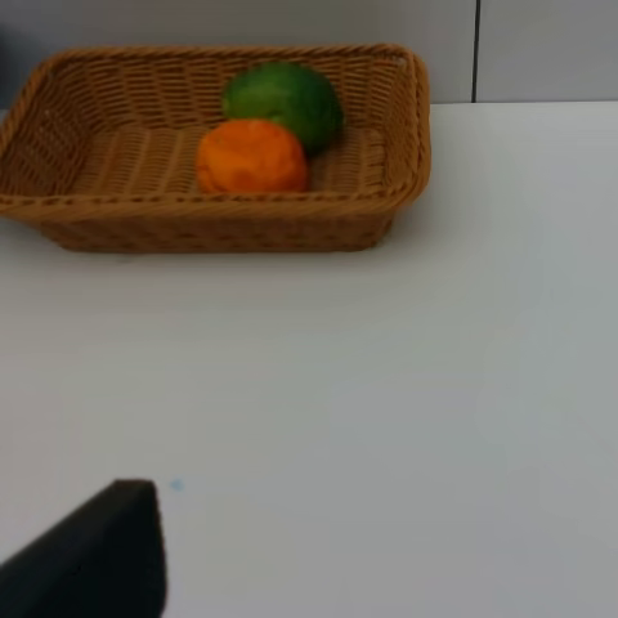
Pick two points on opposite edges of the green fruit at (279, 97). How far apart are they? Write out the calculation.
Actual span: about 8.6 cm
Endpoints: (236, 77), (341, 126)
Span in the image = sqrt((341 - 236)^2 + (126 - 77)^2) = 116 px
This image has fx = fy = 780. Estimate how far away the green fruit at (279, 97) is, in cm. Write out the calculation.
Depth = focal length * actual span / span in the image = 780 * 8.6 / 116 = 57.8 cm
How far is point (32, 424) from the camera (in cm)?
45.9
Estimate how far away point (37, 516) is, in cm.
41.9
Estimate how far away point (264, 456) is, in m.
0.445
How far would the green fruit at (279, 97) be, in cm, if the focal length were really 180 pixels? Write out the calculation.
Depth = focal length * actual span / span in the image = 180 * 8.6 / 116 = 13.3 cm
